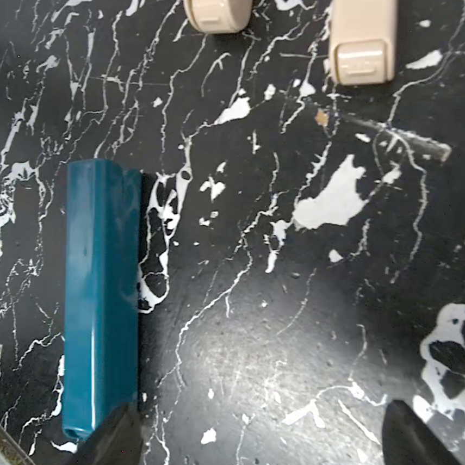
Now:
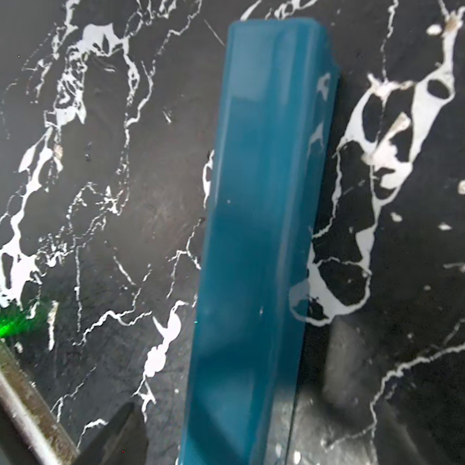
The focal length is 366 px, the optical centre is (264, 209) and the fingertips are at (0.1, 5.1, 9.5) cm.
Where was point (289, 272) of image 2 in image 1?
[123, 287]
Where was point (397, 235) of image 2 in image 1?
[177, 252]
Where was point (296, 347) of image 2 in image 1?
[135, 329]
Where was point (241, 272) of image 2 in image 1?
[84, 293]
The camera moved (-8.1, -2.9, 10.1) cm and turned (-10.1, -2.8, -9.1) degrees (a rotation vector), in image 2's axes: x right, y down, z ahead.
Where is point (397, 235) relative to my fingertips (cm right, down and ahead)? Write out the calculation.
In image 1: (177, 252)
Lens distortion: small
With the camera's turn undone = (177, 252) rotated by (10.1, 2.8, 9.1) degrees = (195, 175)
Parallax in x = 195 - 397 = -202 px
Pixels from centre = 195 - 264 = -69 px
Depth = (focal length · move right - pixels from centre · move ahead) / parallax = (366 · (-8.1) - (-69) · 10.1) / (-202) = (-2964.6 - (-696.9)) / (-202) = -2267.7 / (-202) = 11.2 cm
Right of the camera = (x - centre x) · depth / focal length = (397 - 264) · 11.2 / 366 = 4.1 cm
Down from the camera = (y - centre y) · depth / focal length = (235 - 209) · 11.2 / 366 = 0.8 cm
From the fingertips = (right, down, depth) - fingertips = (4.1, 0.8, 11.2) - (0.1, 5.1, 9.5) = (4.0, -4.3, 1.7) cm
Between the fingers? no
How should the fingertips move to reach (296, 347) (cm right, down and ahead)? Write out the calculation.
In image 1: (135, 329)
Lens distortion: small
With the camera's turn undone = (135, 329) rotated by (10.1, 2.8, 9.1) degrees = (148, 241)
Parallax in x = 148 - 296 = -148 px
Pixels from centre = 148 - 264 = -116 px
Depth = (focal length · move right - pixels from centre · move ahead) / parallax = (366 · (-8.1) - (-116) · 10.1) / (-148) = (-2964.6 - (-1171.6)) / (-148) = -1793 / (-148) = 12.1 cm
Right of the camera ≈ 1.1 cm
Down from the camera ≈ 4.3 cm
From the fingertips = (right, down, depth) - fingertips = (1.1, 4.3, 12.1) - (0.1, 5.1, 9.5) = (1.0, -0.8, 2.6) cm
Between the fingers? no
